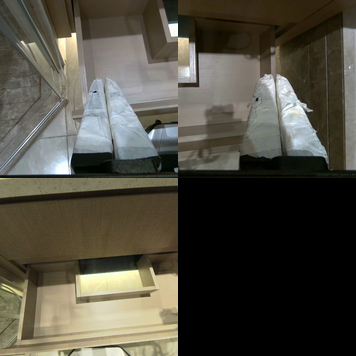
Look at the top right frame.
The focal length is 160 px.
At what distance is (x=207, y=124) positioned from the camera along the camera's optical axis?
586 mm

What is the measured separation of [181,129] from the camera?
0.537m

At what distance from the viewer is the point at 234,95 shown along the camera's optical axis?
2.071ft

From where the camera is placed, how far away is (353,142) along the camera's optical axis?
0.448m

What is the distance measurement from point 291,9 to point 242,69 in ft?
1.017

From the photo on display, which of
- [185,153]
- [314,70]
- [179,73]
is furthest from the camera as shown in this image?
[179,73]

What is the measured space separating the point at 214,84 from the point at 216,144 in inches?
9.25

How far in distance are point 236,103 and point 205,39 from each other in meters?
0.272

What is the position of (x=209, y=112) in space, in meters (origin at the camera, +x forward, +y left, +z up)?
(0.596, 0.218, -0.090)

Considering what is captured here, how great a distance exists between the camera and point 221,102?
0.612 m

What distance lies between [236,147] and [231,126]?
4.77 inches

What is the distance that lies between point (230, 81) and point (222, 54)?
106 mm

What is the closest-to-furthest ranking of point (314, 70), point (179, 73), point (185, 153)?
1. point (185, 153)
2. point (314, 70)
3. point (179, 73)

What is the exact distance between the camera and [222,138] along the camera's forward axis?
0.500 m

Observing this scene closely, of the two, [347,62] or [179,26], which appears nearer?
[347,62]

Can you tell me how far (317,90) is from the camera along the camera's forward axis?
54.0 cm

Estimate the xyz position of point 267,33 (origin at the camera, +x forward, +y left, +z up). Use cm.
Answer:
(58.7, -0.2, 20.4)

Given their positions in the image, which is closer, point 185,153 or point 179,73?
point 185,153

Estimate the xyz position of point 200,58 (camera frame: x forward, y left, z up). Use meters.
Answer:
(0.582, 0.248, 0.113)

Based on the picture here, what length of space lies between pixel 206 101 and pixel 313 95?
0.391 m

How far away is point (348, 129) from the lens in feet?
1.481

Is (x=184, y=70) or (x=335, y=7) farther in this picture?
(x=184, y=70)

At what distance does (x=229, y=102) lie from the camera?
624 millimetres
